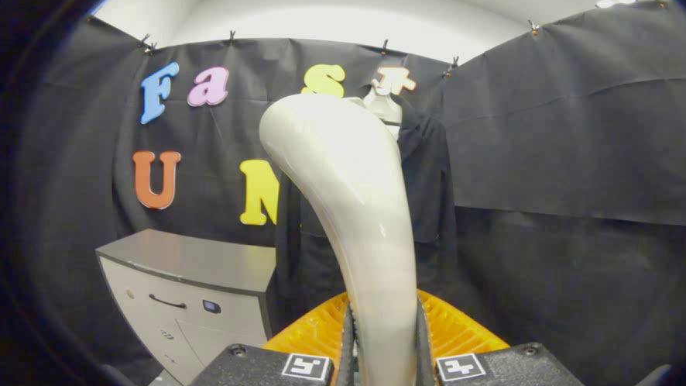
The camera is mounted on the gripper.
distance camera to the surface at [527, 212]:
16.6 in.
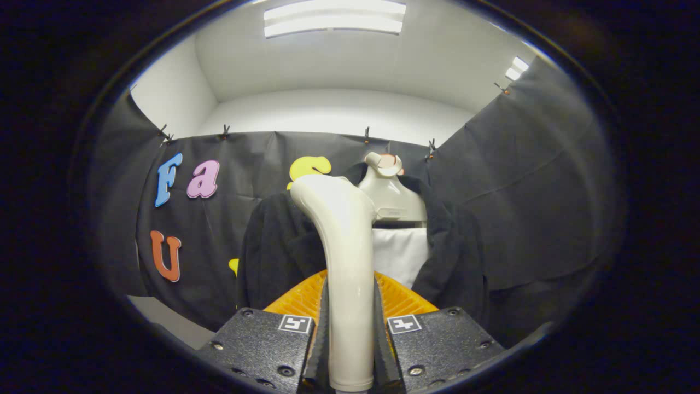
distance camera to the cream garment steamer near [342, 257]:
4.3 in.
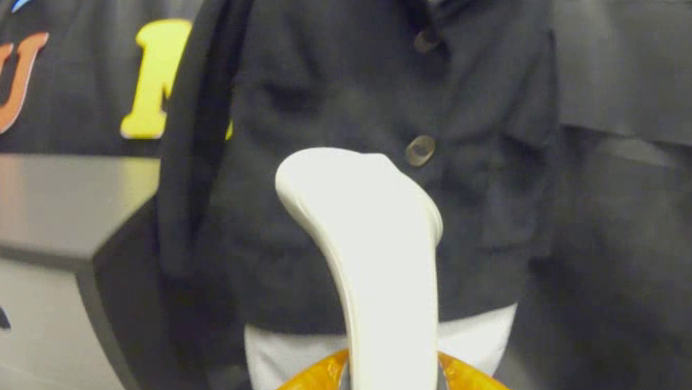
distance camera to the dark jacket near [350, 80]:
10.3 in.
